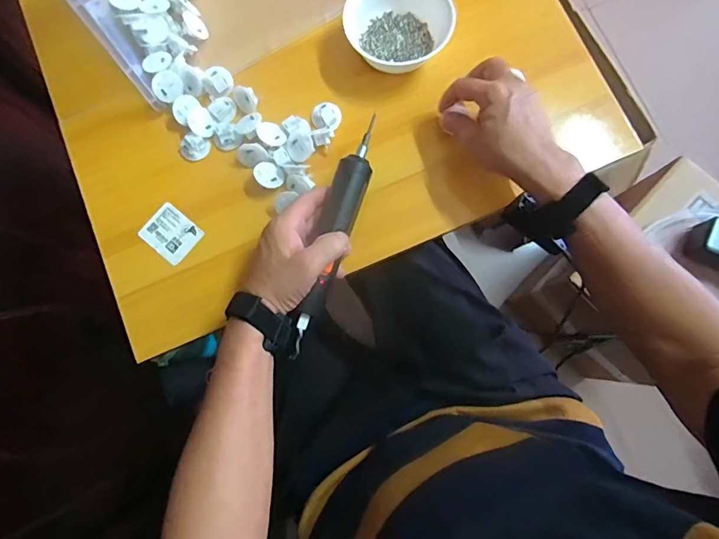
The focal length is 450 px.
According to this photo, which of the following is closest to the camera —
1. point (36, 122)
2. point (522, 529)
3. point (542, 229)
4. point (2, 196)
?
point (522, 529)

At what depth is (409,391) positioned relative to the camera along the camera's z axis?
53.6cm

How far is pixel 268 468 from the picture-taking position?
0.396 m

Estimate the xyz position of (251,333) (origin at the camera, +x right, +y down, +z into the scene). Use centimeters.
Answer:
(-9.8, 5.8, 40.3)

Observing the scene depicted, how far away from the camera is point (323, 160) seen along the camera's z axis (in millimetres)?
509

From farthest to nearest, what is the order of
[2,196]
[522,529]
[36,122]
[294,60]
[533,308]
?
[533,308] > [36,122] > [2,196] > [294,60] > [522,529]

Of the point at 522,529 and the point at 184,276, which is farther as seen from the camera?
the point at 184,276

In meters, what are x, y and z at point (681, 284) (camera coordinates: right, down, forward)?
(0.272, 0.013, 0.383)

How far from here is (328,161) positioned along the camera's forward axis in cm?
51.0

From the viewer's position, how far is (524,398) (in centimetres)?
49.0

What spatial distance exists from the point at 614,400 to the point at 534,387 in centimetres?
48.9

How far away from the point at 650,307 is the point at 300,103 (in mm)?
416

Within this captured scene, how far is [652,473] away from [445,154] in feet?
2.397

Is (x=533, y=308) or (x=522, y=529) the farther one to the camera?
(x=533, y=308)

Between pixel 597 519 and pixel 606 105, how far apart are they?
1.442 feet

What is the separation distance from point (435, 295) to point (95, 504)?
0.452 meters

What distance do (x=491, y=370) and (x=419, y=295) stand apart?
115mm

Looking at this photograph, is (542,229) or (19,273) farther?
(19,273)

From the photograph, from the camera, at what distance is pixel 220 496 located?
1.128 ft

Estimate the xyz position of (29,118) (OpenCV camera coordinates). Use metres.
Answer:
(-0.494, -0.226, 0.668)

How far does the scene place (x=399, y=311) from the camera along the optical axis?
54.8 centimetres

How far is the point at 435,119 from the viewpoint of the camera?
1.683ft

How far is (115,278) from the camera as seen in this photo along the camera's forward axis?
1.596ft
